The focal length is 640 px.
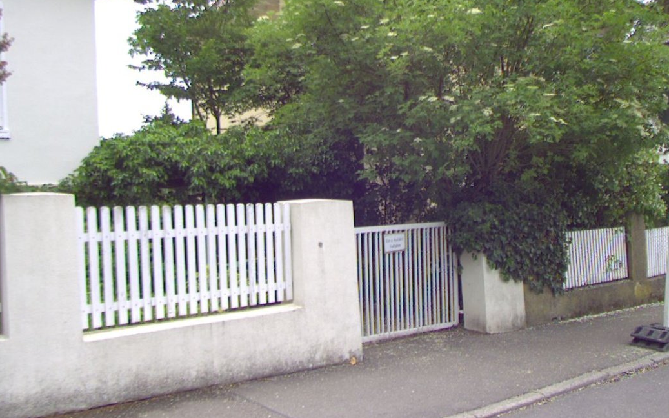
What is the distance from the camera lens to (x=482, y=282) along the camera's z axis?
8.18 m

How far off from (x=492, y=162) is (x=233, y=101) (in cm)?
558

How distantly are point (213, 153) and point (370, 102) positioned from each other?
83.7 inches

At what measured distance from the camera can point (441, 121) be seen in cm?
759

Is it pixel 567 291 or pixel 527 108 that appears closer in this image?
pixel 527 108

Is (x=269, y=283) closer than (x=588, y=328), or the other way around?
(x=269, y=283)

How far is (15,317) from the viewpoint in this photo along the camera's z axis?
182 inches

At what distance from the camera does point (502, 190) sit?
26.9 ft

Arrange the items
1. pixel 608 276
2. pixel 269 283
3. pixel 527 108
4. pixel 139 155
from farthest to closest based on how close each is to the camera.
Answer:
1. pixel 608 276
2. pixel 139 155
3. pixel 527 108
4. pixel 269 283

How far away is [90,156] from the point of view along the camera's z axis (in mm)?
10123

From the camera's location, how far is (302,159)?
9.36 metres

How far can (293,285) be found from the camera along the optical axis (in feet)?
20.9

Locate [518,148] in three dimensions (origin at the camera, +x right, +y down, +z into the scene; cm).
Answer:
(235, -75, 815)

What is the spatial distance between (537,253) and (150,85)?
8.64 meters

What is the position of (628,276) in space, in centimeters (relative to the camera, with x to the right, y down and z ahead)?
(495, 109, 1070)

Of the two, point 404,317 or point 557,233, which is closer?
point 404,317

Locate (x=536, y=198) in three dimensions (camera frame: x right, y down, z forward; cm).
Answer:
(278, -14, 875)

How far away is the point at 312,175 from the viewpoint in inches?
376

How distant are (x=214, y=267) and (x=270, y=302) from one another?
1047 mm

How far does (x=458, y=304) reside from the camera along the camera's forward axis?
843 cm

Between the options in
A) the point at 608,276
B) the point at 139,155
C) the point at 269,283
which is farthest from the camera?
the point at 608,276

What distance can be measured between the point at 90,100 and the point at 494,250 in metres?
7.14

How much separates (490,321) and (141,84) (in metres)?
8.84
